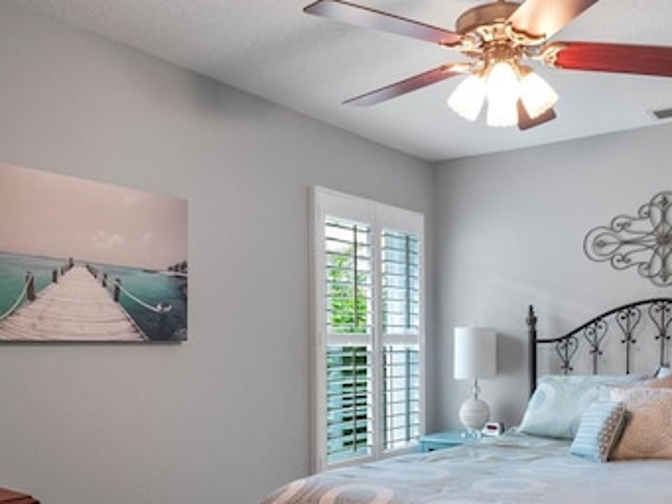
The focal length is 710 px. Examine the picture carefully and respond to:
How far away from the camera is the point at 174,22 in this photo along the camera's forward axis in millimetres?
3001

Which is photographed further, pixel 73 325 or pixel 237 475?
pixel 237 475

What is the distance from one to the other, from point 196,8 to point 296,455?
7.16 ft

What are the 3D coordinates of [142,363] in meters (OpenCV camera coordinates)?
(-0.81, 0.49, 3.16)

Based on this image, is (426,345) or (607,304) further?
(426,345)

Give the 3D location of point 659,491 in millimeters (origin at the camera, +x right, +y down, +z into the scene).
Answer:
(1025, 760, 2053)

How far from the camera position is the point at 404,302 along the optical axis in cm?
453

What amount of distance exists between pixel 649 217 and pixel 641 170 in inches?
11.1

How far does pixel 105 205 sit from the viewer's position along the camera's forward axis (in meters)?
3.07

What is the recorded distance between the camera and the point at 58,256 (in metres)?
2.90

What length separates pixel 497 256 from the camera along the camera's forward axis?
14.8 ft

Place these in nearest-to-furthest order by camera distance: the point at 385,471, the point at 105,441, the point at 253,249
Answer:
1. the point at 385,471
2. the point at 105,441
3. the point at 253,249

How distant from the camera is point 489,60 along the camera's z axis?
2.30m

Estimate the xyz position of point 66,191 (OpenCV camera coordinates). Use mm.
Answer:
(-1010, -212, 2958)

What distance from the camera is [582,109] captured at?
3675 millimetres

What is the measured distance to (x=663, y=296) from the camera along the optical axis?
372 centimetres

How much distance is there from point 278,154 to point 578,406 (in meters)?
2.01

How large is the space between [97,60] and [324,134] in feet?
4.35

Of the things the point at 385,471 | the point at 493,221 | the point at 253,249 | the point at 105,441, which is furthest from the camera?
the point at 493,221

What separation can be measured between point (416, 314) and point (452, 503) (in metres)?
2.57

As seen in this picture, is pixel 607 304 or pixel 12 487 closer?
pixel 12 487

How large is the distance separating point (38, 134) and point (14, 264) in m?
0.51

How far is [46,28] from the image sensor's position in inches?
119
